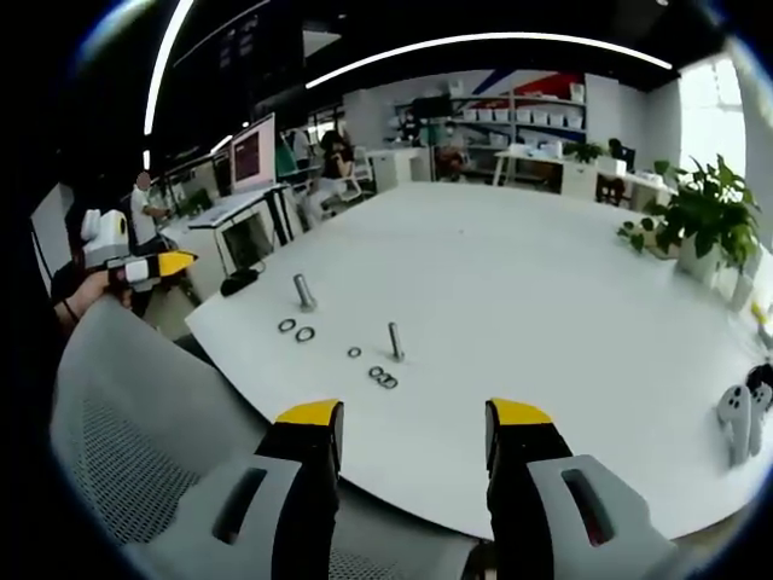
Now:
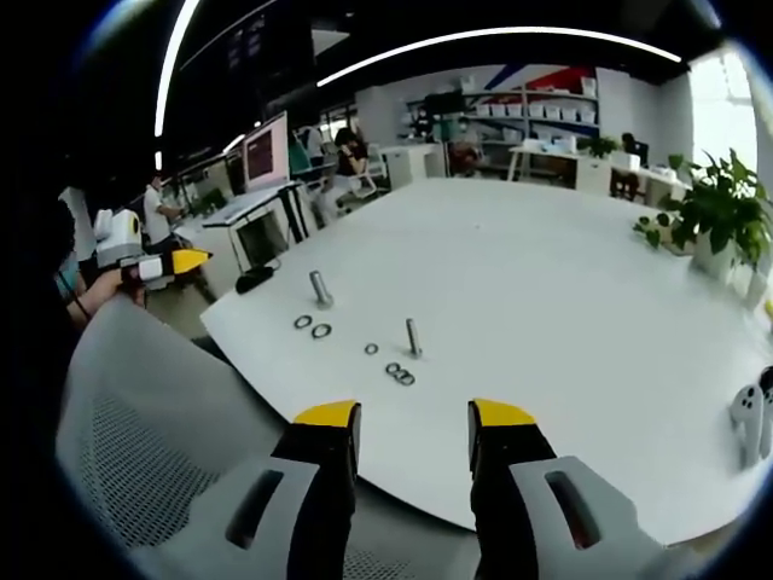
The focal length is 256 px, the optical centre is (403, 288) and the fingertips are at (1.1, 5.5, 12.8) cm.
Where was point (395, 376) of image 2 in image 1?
[377, 379]
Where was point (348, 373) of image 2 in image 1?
[330, 377]
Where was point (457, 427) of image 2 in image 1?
[440, 430]
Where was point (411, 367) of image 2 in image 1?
[393, 371]
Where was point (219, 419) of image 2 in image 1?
[204, 421]
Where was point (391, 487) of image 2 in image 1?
[376, 489]
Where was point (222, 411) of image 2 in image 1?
[207, 413]
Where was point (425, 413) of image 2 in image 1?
[409, 416]
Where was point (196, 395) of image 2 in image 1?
[182, 397]
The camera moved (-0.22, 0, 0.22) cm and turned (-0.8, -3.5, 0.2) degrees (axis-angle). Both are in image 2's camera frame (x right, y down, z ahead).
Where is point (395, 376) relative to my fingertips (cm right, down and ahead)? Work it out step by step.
Same point in image 1: (377, 379)
Lens distortion: small
With the camera's turn undone = (377, 379) rotated by (0.8, 3.5, -0.2) degrees = (393, 375)
Shift in x = 393 - 395 = -2 px, too small to triangulate
Estimated depth ≈ 30.3 cm
Right of the camera ≈ -1.0 cm
Down from the camera ≈ 10.8 cm
Offset = (right, down, depth) - fingertips = (-1.0, 10.8, 30.3) - (1.1, 5.5, 12.8) = (-2.1, 5.3, 17.5) cm
Between the fingers? no
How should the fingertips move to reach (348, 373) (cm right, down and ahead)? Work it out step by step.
Same point in image 1: (330, 377)
Lens distortion: small
With the camera's turn undone = (330, 377) rotated by (0.8, 3.5, -0.2) degrees = (347, 372)
Shift in x = 347 - 348 = -1 px, too small to triangulate
Estimated depth ≈ 31.5 cm
Right of the camera ≈ -7.2 cm
Down from the camera ≈ 11.1 cm
Offset = (right, down, depth) - fingertips = (-7.2, 11.1, 31.5) - (1.1, 5.5, 12.8) = (-8.3, 5.6, 18.7) cm
Between the fingers? no
